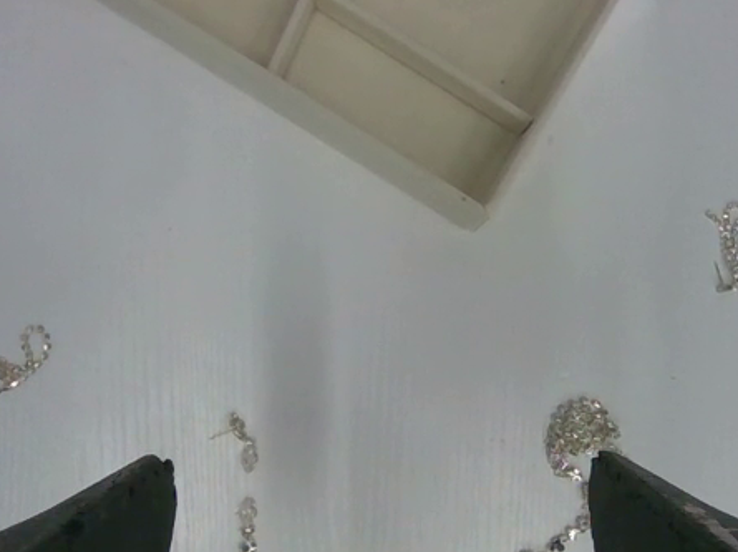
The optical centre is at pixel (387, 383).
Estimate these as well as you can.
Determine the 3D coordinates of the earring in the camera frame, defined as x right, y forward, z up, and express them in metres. (0.154, 0.326, 0.063)
